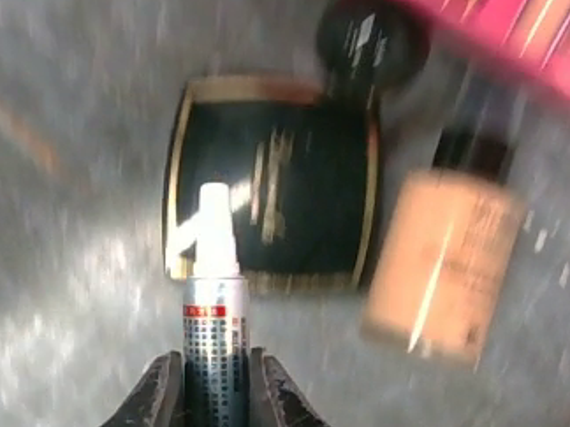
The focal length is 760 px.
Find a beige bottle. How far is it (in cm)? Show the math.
Pixel: (454, 229)
Endpoints: (416, 352), (482, 133)
Apparent span = √((482 - 416)² + (352 - 133)²) = 229 px
True span ≈ 6.7 cm
Distance from the camera = focal length × true span / apparent span = 760 × 6.7 / 229 = 22.2 cm
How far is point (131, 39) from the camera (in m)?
0.260
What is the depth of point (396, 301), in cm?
21.4
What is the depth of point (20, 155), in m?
0.261
